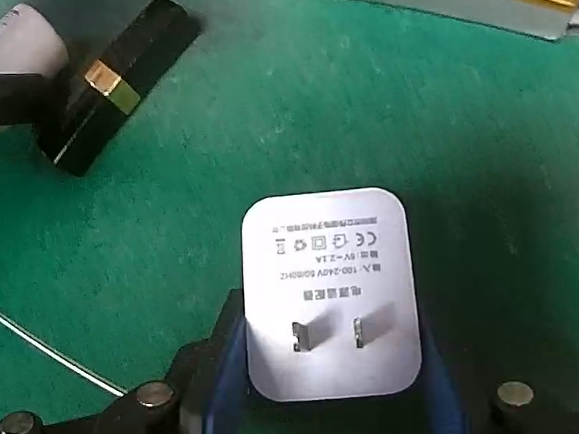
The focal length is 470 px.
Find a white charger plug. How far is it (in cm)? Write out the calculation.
Position in the image: (330, 312)
Edge pixels: (319, 193), (338, 398)
Span in pixels = sqrt((338 - 319)**2 + (398 - 193)**2) = 206 px
Physical span ~ 4.9 cm
Distance from the camera = focal length * physical span / span in pixels = 470 * 4.9 / 206 = 11.2 cm
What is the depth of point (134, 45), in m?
0.152
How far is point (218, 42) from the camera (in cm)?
16.6
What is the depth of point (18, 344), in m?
0.142
